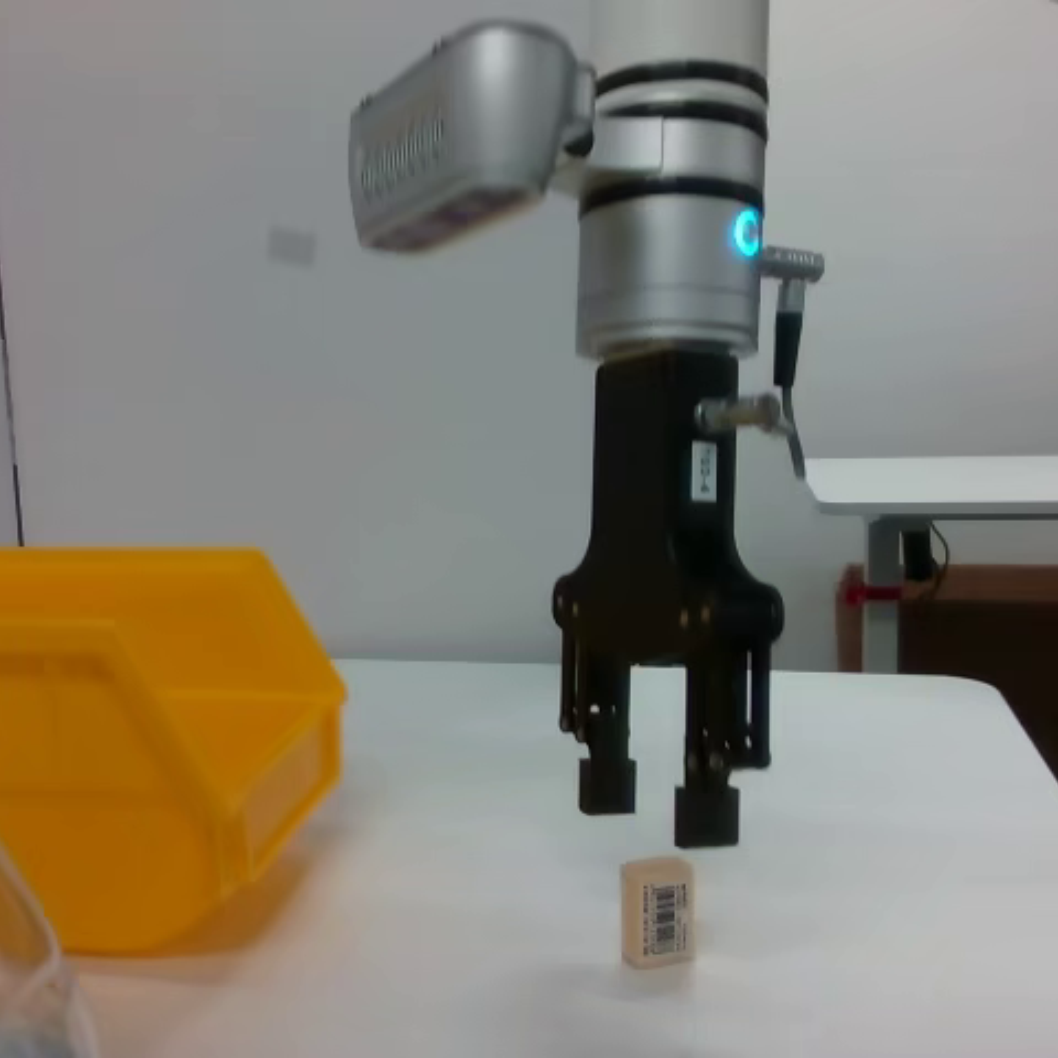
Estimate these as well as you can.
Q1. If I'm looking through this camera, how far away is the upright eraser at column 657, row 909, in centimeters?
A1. The upright eraser at column 657, row 909 sits about 42.3 centimeters away.

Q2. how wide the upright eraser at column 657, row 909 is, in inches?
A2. Probably around 0.9 inches.

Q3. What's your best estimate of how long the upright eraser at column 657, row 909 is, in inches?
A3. Maybe 1.4 inches.

